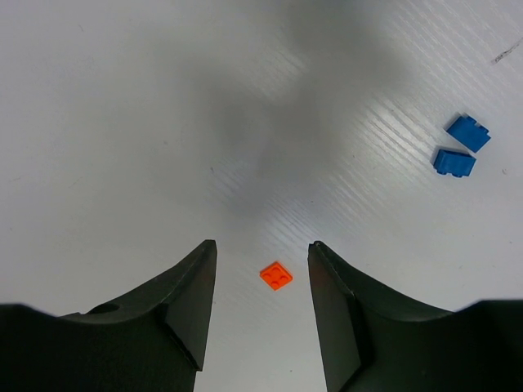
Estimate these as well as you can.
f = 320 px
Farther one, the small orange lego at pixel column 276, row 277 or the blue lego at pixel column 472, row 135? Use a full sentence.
For the small orange lego at pixel column 276, row 277 versus the blue lego at pixel column 472, row 135, the deeper object is the small orange lego.
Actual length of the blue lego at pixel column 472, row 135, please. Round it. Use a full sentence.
The longest visible dimension of the blue lego at pixel column 472, row 135 is 0.02 m.
